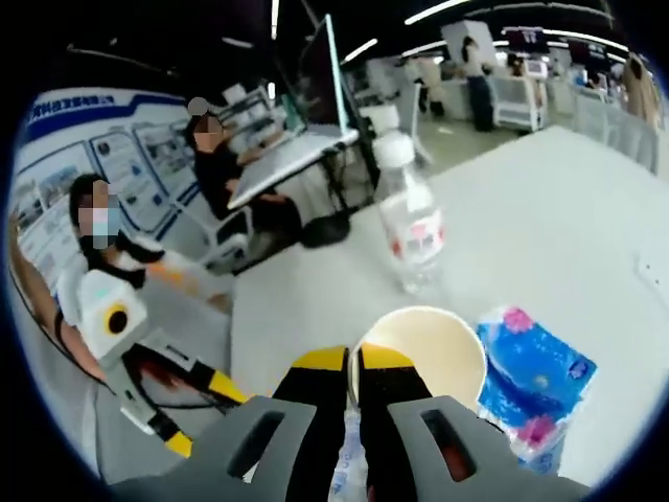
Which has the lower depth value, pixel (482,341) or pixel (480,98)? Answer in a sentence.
Pretty sure it's pixel (482,341).
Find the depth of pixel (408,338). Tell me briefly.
Roughly 11cm.
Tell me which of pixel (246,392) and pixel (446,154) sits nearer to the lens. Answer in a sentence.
Pretty sure it's pixel (246,392).
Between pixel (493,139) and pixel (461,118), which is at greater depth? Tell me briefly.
Pixel (461,118), I'd say.
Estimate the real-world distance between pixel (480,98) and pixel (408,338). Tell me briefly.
Somewhere around 330cm.
